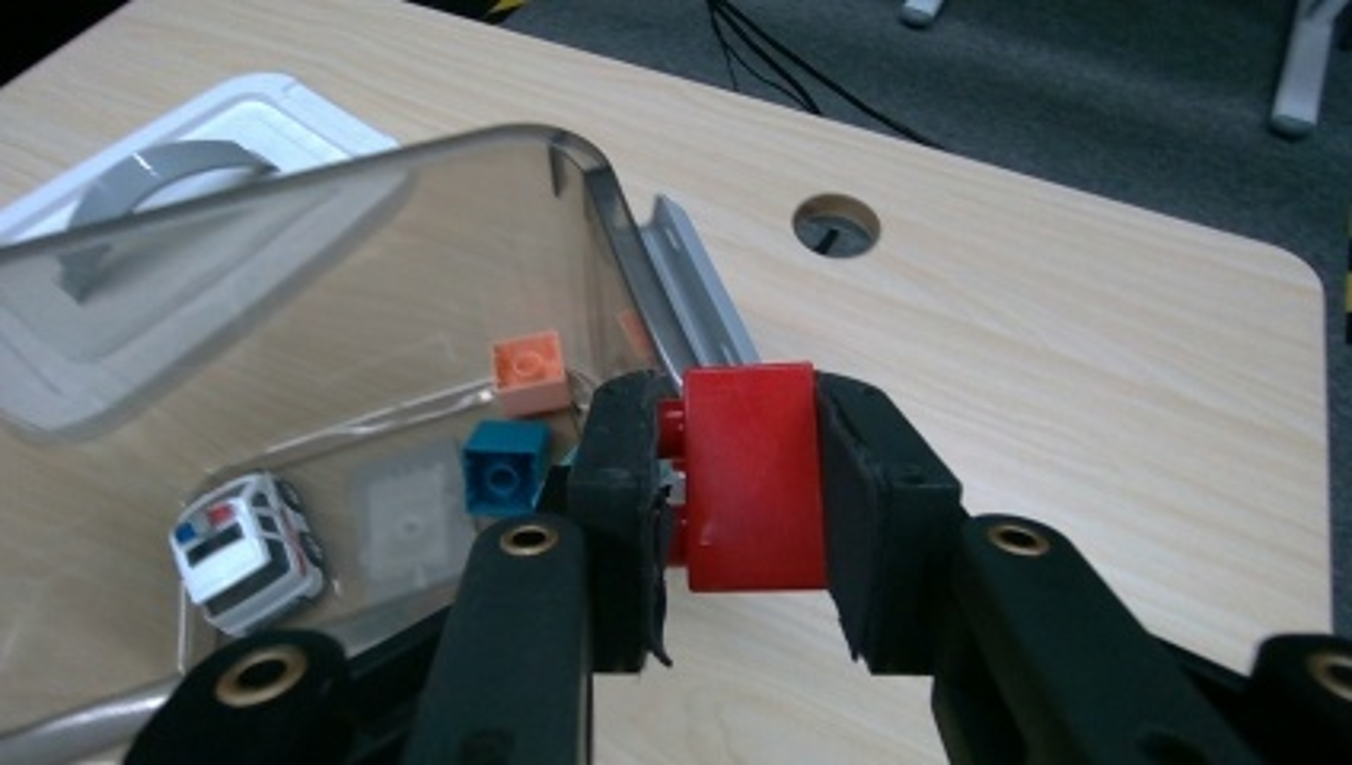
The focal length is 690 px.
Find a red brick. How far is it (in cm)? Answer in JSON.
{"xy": [750, 476], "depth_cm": 10.1}
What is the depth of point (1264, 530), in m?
0.299
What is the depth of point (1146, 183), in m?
1.256
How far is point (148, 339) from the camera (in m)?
0.259
